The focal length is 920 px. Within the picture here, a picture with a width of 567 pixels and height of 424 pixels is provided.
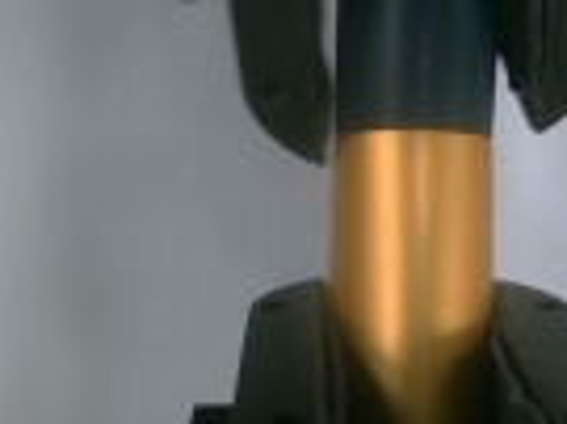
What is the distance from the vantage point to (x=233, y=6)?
0.316 feet

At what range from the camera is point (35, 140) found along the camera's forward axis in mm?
175

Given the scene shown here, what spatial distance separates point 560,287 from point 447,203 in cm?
7.7

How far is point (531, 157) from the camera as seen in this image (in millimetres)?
159

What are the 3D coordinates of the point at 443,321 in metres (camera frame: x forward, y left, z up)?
(0.087, -0.015, -0.011)

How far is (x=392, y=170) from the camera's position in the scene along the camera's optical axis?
0.086 meters

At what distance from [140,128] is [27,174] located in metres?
0.023

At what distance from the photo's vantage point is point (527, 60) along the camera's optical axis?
0.287ft

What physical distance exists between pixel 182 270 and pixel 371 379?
0.083m

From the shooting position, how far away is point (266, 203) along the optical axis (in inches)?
6.51

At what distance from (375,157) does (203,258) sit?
3.30 inches

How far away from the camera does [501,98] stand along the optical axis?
6.33 inches

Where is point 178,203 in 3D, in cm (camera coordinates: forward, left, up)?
(16.8, 1.9, 0.1)

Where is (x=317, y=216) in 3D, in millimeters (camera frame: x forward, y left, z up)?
(164, -6, -1)

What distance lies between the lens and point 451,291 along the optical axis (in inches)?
3.42

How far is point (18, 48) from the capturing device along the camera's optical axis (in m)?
0.178

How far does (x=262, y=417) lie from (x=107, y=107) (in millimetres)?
109
